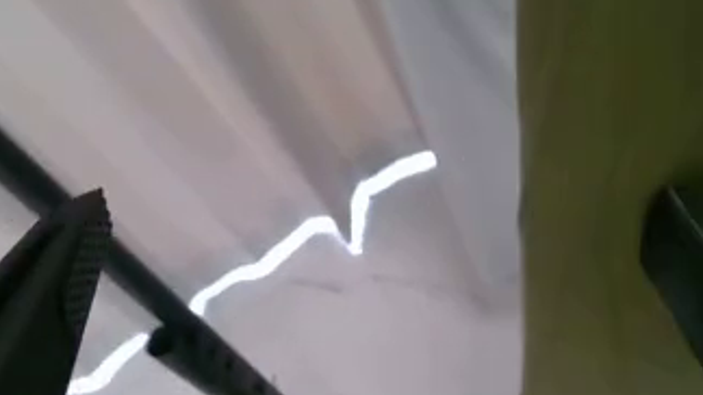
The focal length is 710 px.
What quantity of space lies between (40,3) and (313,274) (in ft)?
2.37

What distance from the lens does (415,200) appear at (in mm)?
1456

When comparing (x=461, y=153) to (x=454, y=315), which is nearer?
(x=461, y=153)

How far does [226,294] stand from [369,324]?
0.35 meters

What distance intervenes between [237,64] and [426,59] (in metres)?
0.60

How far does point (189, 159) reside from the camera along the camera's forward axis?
1275mm

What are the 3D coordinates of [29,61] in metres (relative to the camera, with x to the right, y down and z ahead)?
(-0.482, -0.203, 1.046)

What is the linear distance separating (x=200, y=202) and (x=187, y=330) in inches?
35.12

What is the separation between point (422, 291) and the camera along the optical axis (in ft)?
4.34

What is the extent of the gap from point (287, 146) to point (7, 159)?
901 millimetres

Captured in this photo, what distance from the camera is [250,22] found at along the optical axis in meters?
1.15

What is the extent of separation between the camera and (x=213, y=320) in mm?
1466

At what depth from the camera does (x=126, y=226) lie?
1321mm

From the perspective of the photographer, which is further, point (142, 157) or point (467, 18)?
point (142, 157)

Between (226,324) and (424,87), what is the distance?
3.150 ft

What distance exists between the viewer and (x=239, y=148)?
1.30m

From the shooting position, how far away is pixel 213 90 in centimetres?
116.9

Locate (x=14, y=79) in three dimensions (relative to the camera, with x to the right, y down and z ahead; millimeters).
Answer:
(-511, -179, 1057)

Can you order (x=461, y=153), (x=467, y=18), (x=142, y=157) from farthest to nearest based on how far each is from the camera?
1. (x=142, y=157)
2. (x=461, y=153)
3. (x=467, y=18)

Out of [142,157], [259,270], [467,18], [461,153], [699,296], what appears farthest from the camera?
[259,270]

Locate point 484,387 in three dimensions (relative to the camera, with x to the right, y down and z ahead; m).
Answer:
(0.220, 0.314, 1.165)

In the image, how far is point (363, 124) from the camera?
1415 millimetres

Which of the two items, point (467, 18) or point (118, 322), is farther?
point (118, 322)
